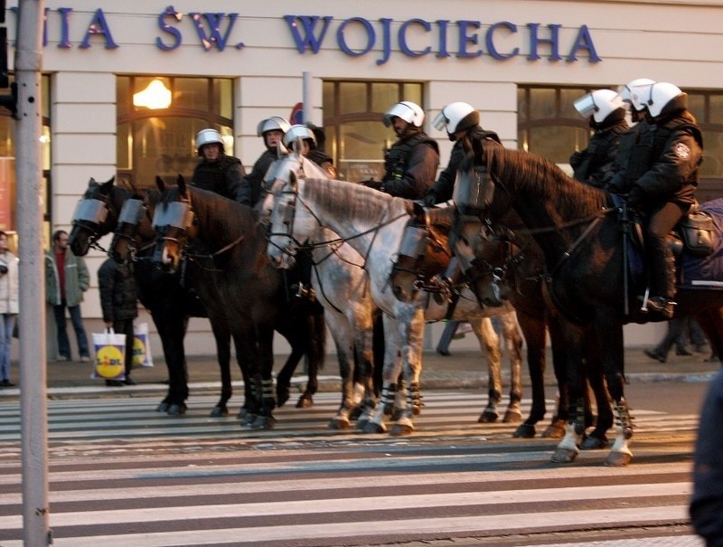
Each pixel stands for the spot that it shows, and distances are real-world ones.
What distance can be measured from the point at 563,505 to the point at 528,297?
120 inches

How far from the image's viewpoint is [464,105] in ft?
38.4

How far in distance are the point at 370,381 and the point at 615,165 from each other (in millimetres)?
3241

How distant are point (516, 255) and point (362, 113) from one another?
1321 centimetres

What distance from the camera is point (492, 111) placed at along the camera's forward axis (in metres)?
23.9

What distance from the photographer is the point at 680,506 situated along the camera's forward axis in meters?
8.51

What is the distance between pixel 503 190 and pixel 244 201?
487 centimetres

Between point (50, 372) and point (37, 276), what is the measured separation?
1360 cm

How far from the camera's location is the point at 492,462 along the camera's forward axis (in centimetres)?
1045

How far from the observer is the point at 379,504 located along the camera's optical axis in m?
8.63

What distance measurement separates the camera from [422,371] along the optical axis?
19.8 meters

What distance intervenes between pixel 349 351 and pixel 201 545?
569 centimetres

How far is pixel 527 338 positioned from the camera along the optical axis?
1201cm

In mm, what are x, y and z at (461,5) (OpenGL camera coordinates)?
(1668, 4468, -23562)

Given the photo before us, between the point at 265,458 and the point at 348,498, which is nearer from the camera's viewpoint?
the point at 348,498

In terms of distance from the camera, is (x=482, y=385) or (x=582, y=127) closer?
(x=482, y=385)

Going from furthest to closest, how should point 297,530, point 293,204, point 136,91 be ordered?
1. point 136,91
2. point 293,204
3. point 297,530

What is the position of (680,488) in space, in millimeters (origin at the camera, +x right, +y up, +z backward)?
(2070, -1397, -9164)

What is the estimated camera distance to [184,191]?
13047 millimetres

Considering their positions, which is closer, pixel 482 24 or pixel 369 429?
pixel 369 429

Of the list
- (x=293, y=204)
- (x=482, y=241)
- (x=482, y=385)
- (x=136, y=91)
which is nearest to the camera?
(x=482, y=241)

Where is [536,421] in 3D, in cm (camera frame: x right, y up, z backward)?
(150, -127, -1208)

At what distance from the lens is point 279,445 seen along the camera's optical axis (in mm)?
11711
